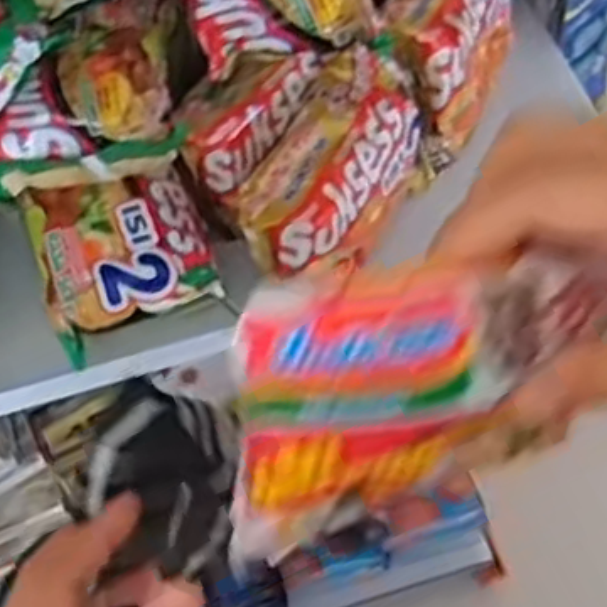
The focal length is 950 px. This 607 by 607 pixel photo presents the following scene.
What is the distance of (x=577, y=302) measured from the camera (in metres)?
0.27

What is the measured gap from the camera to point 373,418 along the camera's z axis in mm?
263

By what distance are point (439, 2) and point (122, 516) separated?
1.251ft

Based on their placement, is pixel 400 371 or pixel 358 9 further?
pixel 358 9

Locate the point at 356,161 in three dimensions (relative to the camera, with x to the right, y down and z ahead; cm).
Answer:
(3.0, -8.1, 53.6)

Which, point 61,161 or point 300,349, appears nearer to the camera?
point 300,349

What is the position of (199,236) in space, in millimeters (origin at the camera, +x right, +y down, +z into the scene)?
(-63, -40, 570)

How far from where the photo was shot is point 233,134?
21.29 inches

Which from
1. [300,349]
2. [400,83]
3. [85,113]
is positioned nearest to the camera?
[300,349]

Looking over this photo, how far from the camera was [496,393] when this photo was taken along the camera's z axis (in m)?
0.27

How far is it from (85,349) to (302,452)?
31.3 cm

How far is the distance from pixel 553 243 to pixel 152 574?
22.8 centimetres

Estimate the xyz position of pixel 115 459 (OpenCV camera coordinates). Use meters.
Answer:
(-0.071, 0.058, 0.356)

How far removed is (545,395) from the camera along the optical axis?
27.0 cm

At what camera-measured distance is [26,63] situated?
1.710ft

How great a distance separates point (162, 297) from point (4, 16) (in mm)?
180

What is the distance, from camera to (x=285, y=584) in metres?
1.22

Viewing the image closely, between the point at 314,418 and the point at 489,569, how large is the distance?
3.675 feet

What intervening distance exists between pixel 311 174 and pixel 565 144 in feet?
0.87

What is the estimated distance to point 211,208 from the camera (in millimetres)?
594

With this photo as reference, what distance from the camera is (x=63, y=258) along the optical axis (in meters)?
0.55

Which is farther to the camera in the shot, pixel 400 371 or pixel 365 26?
pixel 365 26

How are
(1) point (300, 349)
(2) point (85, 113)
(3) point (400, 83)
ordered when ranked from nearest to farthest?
(1) point (300, 349)
(2) point (85, 113)
(3) point (400, 83)
